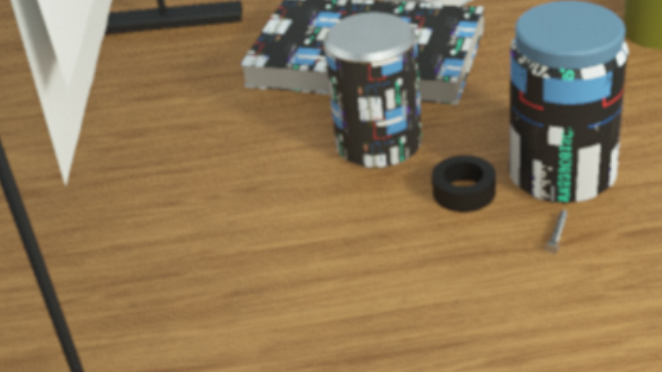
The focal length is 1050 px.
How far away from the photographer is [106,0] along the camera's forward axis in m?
0.895

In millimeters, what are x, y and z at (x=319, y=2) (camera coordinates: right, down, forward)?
(-11, -185, 1070)

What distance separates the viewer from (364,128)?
0.851 m

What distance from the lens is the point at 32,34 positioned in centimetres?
66.3

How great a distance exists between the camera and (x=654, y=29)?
976mm

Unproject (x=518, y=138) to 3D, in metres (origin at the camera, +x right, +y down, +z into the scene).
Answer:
(0.145, -0.037, 0.803)

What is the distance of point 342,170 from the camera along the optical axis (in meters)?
0.882

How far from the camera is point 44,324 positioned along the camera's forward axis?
76.9 cm

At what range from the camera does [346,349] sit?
71.7 centimetres

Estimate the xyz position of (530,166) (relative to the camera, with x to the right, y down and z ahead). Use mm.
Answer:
(155, -15, 805)

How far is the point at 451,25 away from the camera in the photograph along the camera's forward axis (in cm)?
100.9

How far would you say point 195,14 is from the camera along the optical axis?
43.30 inches

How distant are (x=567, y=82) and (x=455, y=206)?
0.138 meters
